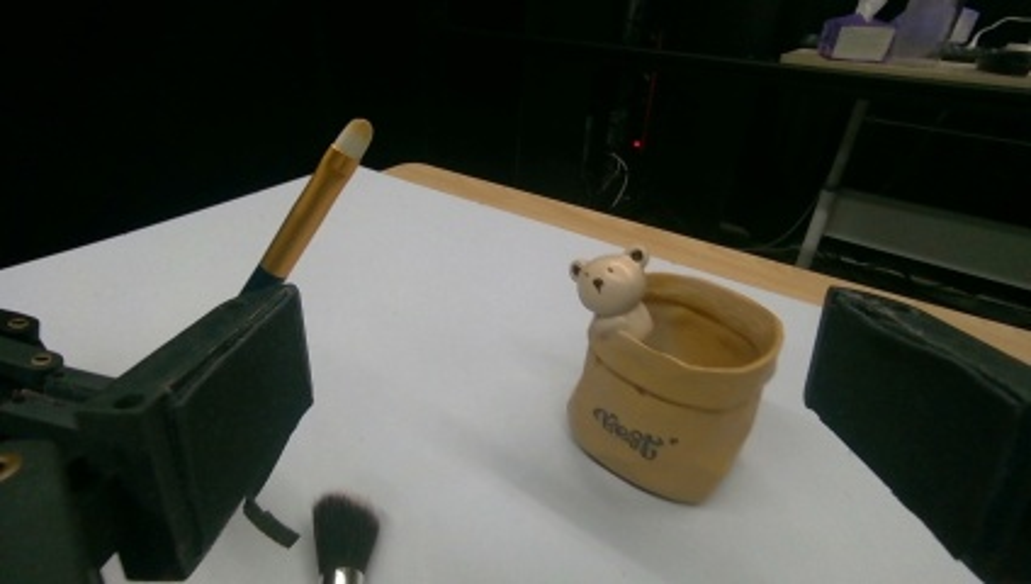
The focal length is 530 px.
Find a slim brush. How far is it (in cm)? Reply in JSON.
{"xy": [346, 517], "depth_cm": 20.8}
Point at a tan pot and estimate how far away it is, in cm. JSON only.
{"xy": [665, 402], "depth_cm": 20.6}
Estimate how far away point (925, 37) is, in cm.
97.0
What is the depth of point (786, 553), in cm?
21.4
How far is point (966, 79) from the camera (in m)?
0.860
